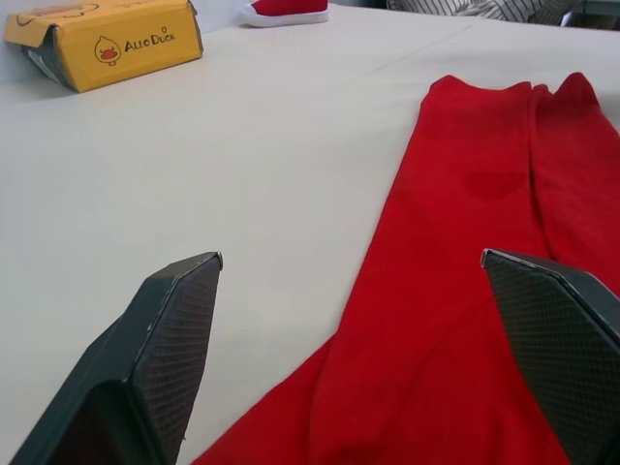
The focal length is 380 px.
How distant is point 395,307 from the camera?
173 mm

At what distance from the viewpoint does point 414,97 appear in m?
0.39

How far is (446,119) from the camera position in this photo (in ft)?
1.08

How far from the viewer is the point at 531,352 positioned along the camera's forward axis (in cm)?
7.9

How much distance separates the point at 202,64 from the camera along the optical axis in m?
0.53

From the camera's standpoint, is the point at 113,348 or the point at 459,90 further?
the point at 459,90

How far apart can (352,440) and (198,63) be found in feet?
1.76

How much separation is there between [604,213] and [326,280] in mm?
168

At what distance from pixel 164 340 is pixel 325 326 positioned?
0.11m

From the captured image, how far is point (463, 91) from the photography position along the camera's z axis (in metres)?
0.38

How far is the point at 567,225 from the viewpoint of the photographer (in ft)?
0.69

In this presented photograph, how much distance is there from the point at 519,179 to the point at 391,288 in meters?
0.14

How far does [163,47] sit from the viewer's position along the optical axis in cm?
50.4

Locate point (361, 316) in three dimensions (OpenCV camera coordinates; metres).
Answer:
(0.023, 0.038, 0.170)

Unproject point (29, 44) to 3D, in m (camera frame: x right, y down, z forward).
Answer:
(-0.334, -0.224, 0.448)

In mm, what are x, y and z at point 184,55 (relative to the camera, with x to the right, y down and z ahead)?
(-176, -247, 529)

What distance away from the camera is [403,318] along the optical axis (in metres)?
0.17

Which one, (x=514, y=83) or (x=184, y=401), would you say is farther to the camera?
(x=514, y=83)

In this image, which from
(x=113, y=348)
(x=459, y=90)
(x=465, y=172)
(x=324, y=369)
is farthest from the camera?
(x=459, y=90)

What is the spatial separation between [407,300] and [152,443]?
0.13m

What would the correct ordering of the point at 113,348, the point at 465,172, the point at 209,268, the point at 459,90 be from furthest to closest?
the point at 459,90 → the point at 465,172 → the point at 209,268 → the point at 113,348

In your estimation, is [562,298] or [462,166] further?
[462,166]

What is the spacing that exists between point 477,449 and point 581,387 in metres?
0.07
